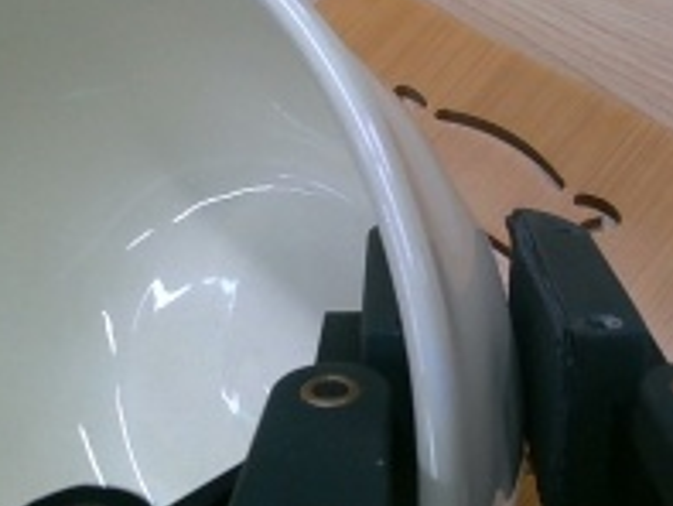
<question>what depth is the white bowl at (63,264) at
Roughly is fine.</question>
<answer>7 inches.</answer>
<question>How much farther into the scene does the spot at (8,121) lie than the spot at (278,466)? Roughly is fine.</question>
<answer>4 inches.</answer>
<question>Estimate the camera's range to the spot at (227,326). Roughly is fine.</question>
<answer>7 inches.</answer>
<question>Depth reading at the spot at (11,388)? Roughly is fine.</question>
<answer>7 inches.</answer>
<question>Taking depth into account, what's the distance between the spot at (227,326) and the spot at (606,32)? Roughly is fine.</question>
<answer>4 inches.</answer>
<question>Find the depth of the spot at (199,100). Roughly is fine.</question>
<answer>6 inches.</answer>
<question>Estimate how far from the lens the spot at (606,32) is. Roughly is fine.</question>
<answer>7 inches.</answer>
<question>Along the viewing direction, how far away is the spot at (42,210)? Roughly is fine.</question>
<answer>7 inches.</answer>
